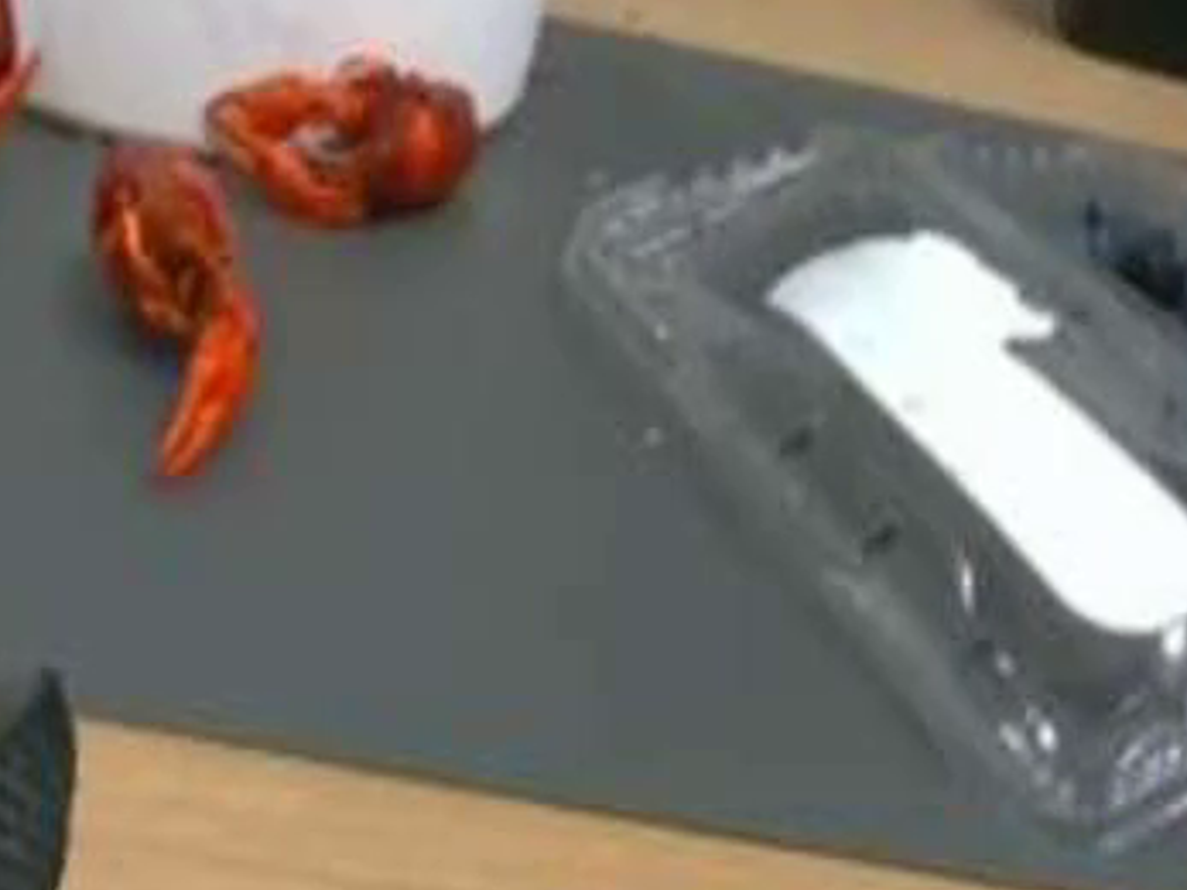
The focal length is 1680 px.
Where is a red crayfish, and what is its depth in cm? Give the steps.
Pixel: (165, 241)
Opposite edges: (135, 146), (223, 437)
Size in the image = √((223 - 135)² + (437 - 146)²) = 304 px
True size ≈ 6.1 cm
Distance from the camera = focal length × true size / size in the image = 1680 × 6.1 / 304 = 33.7 cm
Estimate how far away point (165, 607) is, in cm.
29.9
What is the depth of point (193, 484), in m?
0.332
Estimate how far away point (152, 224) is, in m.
0.358
